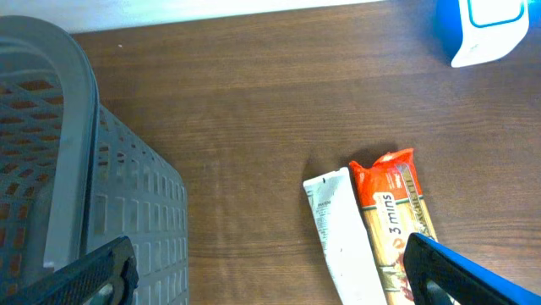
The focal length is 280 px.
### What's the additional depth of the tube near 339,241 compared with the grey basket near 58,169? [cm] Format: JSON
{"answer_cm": 21.1}

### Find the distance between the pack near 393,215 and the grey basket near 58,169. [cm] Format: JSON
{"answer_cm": 35.0}

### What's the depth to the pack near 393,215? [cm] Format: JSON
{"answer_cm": 35.4}

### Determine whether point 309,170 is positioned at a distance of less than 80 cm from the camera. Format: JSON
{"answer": true}

